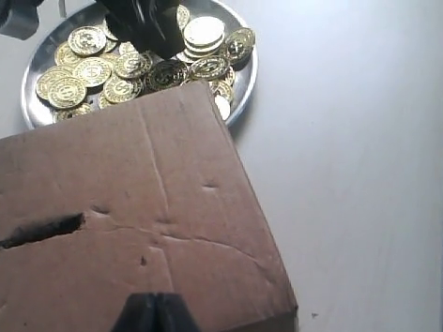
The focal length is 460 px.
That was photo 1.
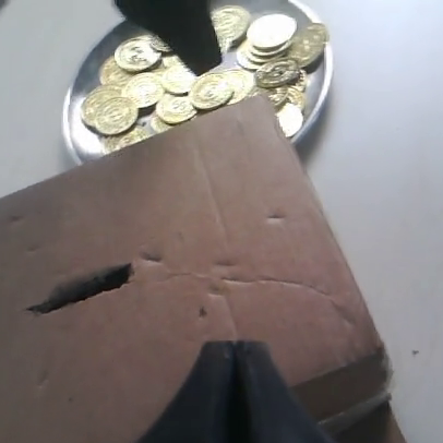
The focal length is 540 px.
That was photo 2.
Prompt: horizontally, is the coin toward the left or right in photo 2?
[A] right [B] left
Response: B

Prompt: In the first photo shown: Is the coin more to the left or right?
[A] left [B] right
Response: A

